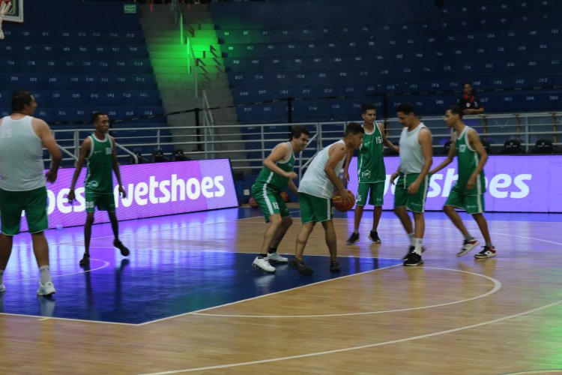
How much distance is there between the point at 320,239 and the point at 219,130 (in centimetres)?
1273

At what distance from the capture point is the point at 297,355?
6039 millimetres

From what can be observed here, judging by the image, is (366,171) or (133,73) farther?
(133,73)

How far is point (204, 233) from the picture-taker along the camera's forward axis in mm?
14258

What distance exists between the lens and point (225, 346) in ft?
20.9

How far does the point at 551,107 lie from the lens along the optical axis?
2198 centimetres

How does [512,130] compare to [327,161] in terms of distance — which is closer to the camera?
[327,161]

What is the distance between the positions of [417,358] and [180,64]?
22.2 meters

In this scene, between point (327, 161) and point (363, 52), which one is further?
point (363, 52)

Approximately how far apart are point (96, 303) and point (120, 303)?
0.78 ft

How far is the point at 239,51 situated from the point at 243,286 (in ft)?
62.8

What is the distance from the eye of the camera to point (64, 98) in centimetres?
2448

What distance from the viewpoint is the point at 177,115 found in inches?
998

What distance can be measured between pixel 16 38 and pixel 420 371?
23168 mm

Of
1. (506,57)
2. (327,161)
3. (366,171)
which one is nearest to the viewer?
(327,161)

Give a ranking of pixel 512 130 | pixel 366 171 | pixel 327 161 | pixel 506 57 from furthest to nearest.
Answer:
1. pixel 506 57
2. pixel 512 130
3. pixel 366 171
4. pixel 327 161

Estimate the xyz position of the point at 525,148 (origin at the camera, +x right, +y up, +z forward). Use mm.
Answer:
(5308, 853, 18906)

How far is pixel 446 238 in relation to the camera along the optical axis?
41.9 ft

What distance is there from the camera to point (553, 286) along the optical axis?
8633 mm

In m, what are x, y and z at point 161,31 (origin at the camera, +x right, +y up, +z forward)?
(-3.83, 4.98, 27.94)

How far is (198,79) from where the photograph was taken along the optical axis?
87.8 ft

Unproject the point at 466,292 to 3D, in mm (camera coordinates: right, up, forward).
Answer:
(1776, -1008, 8344)

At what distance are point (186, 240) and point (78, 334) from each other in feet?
21.4
